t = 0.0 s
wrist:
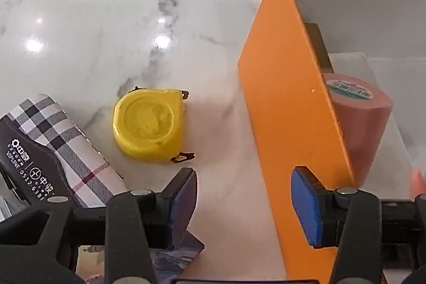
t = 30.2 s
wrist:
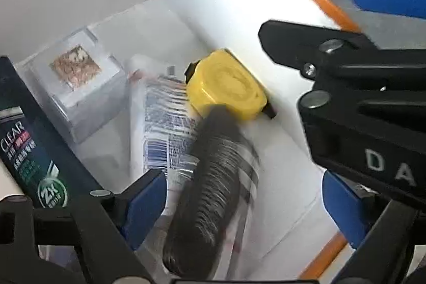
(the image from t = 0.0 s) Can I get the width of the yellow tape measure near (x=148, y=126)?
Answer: 5.1 centimetres.
